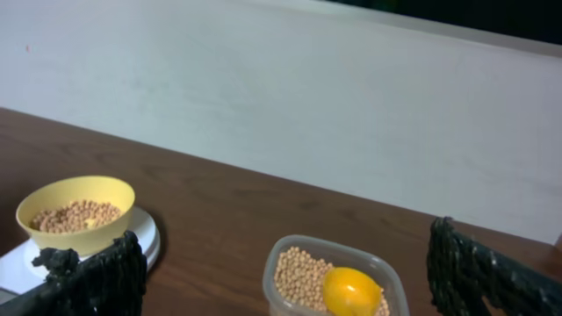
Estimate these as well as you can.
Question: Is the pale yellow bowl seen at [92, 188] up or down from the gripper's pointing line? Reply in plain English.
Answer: For pointing at the pale yellow bowl seen at [92, 188], the required vertical shift in the gripper's own frame is down.

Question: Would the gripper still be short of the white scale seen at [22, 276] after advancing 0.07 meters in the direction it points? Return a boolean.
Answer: true

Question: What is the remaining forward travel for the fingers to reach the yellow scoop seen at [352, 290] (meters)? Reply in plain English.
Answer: Still 0.155 meters.

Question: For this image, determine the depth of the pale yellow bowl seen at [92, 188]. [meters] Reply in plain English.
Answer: The pale yellow bowl seen at [92, 188] sits about 0.392 meters away.

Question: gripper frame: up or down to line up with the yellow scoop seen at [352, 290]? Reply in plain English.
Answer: In the gripper's frame, the vertical direction toward the yellow scoop seen at [352, 290] is down.

